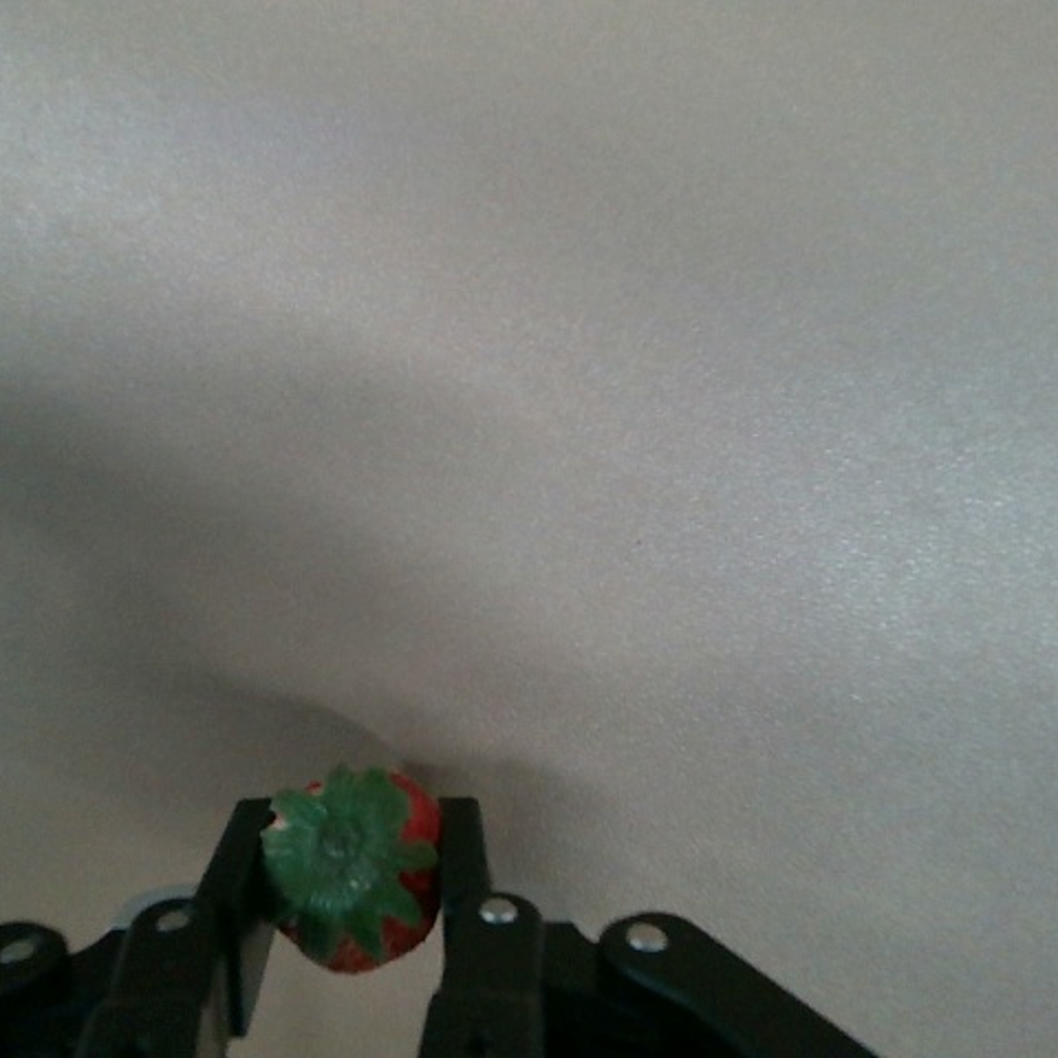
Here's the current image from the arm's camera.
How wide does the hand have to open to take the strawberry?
Approx. 2.7 centimetres
